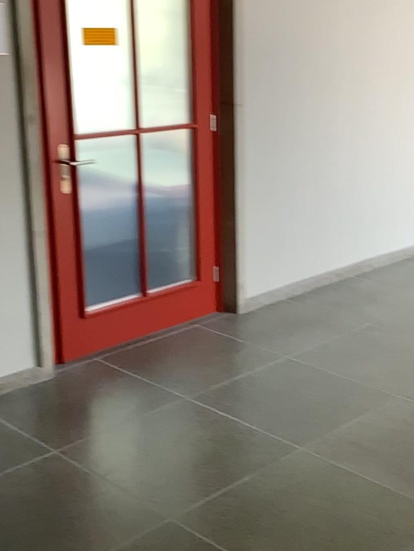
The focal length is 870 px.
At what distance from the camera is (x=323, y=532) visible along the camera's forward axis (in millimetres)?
2872

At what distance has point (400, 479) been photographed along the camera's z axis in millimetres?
3178

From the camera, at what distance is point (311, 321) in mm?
4852

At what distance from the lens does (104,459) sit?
11.1 ft

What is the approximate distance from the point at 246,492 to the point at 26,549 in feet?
2.53

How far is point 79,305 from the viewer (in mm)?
4376

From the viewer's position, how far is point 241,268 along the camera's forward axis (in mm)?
4985

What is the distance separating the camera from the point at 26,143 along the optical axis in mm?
3895

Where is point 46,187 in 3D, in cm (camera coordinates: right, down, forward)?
(-72, -40, 400)

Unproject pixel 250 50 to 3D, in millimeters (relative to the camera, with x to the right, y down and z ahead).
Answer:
(239, -1253, 4745)

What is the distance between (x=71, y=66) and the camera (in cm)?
406

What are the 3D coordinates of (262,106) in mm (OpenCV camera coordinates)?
(314, -960, 4872)

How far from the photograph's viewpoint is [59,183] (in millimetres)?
4041

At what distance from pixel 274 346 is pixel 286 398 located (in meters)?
0.65
